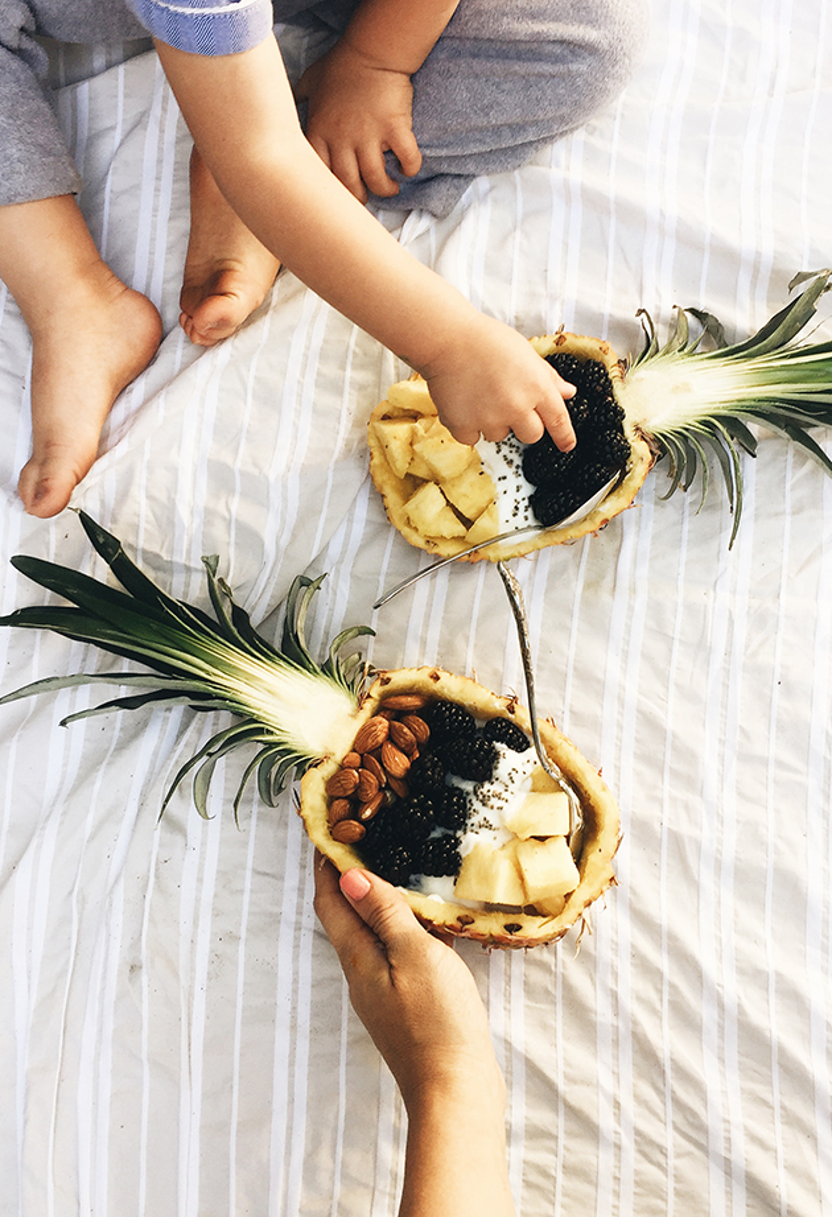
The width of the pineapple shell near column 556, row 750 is 13 cm.
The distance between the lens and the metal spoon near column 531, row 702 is 63 cm.
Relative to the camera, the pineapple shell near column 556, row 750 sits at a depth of 68 cm.
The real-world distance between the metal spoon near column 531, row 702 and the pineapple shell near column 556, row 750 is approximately 6 cm.
